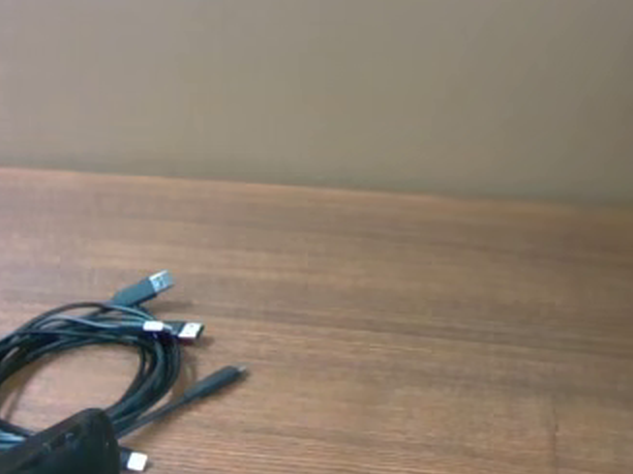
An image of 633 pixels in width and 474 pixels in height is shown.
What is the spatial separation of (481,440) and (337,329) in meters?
0.132

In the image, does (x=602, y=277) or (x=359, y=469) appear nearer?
(x=359, y=469)

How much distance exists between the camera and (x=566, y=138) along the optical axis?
585mm

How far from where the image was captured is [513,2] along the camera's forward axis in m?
0.540

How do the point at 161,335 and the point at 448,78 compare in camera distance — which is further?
the point at 448,78

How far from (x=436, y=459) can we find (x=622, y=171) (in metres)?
0.399

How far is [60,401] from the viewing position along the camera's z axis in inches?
15.32

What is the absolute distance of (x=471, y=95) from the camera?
1.924ft

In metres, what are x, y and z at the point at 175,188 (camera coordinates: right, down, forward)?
(-0.135, -0.049, 0.653)

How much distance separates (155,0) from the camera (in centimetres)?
61.0

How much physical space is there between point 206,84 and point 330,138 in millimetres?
131

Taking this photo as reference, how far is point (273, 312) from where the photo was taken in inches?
17.97

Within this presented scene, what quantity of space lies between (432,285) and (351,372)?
0.379 ft

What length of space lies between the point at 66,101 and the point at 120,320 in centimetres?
32.1

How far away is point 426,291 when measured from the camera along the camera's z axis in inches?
18.60

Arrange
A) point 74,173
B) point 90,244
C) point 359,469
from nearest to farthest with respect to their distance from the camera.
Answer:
point 359,469
point 90,244
point 74,173

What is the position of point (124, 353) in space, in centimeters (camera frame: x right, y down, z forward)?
(-11.8, 7.3, 42.5)

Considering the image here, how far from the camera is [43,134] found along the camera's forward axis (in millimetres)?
701

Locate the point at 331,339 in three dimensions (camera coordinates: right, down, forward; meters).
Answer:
(0.012, 0.068, 0.425)

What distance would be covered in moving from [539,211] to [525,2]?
0.196 m

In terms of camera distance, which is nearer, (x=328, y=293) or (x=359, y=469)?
(x=359, y=469)

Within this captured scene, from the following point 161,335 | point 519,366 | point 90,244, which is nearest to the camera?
point 519,366

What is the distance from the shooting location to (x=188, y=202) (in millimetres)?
624
